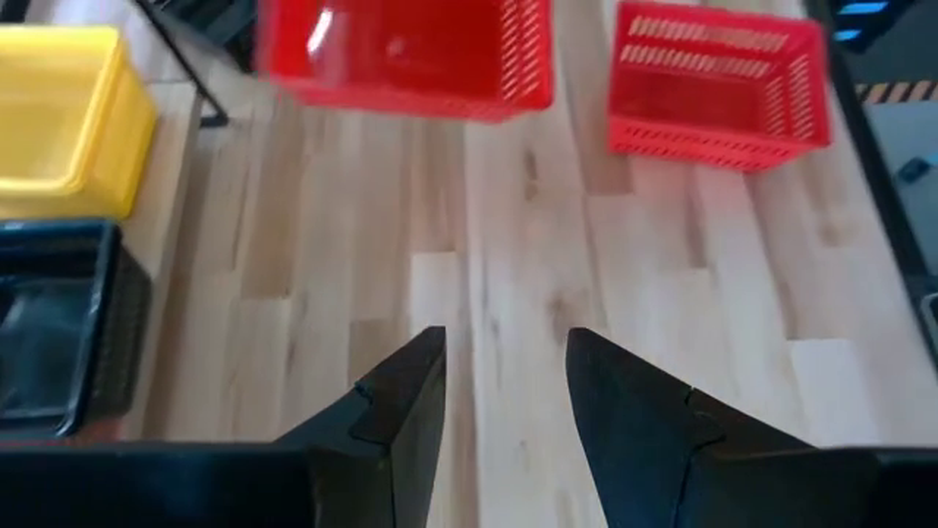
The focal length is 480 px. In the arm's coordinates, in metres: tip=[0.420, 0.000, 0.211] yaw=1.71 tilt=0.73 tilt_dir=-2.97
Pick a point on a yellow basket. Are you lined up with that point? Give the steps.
Yellow basket: at (47, 112)
Spot straight below the gripper: (499, 421)
Error right in the picture ≈ -0.321 m
Error up in the picture ≈ 0.209 m
Picture right, in the arm's axes = (cos(yaw), sin(yaw)) = (cos(1.71), sin(1.71)) = (-0.139, 0.990)
Picture up, in the arm's axes = (-sin(yaw), cos(yaw)) = (-0.990, -0.139)
Move = error right × picture right + error up × picture up = -0.321 × (-0.139, 0.990) + 0.209 × (-0.990, -0.139) = (-0.162, -0.347) m
New position = tip + move = (0.420, 0.000) + (-0.162, -0.347) = (0.258, -0.347) m
Length of the move = √((-0.162)² + (-0.347)²) = 0.383 m
Lined up (within 0.02 m)? 0.383 ≥ 0.02, so no
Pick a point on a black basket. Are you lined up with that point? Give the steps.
Black basket: at (74, 279)
Spot straight below the gripper: (499, 421)
Error right in the picture ≈ -0.271 m
Error up in the picture ≈ 0.082 m
Picture right, in the arm's axes = (cos(yaw), sin(yaw)) = (cos(1.71), sin(1.71)) = (-0.139, 0.990)
Picture up, in the arm's axes = (-sin(yaw), cos(yaw)) = (-0.990, -0.139)
Move = error right × picture right + error up × picture up = -0.271 × (-0.139, 0.990) + 0.082 × (-0.990, -0.139) = (-0.044, -0.280) m
New position = tip + move = (0.420, 0.000) + (-0.044, -0.280) = (0.376, -0.280) m
Length of the move = √((-0.044)² + (-0.280)²) = 0.283 m
Lined up (within 0.02 m)? 0.283 ≥ 0.02, so no
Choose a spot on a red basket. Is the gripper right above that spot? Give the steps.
Red basket: at (718, 97)
Spot straight below the gripper: (499, 421)
Error right in the picture ≈ 0.193 m
Error up in the picture ≈ 0.262 m
Picture right, in the arm's axes = (cos(yaw), sin(yaw)) = (cos(1.71), sin(1.71)) = (-0.139, 0.990)
Picture up, in the arm's axes = (-sin(yaw), cos(yaw)) = (-0.990, -0.139)
Move = error right × picture right + error up × picture up = 0.193 × (-0.139, 0.990) + 0.262 × (-0.990, -0.139) = (-0.286, 0.155) m
New position = tip + move = (0.420, 0.000) + (-0.286, 0.155) = (0.134, 0.155) m
Length of the move = √((-0.286)² + 0.155²) = 0.325 m
Lined up (within 0.02 m)? 0.325 ≥ 0.02, so no
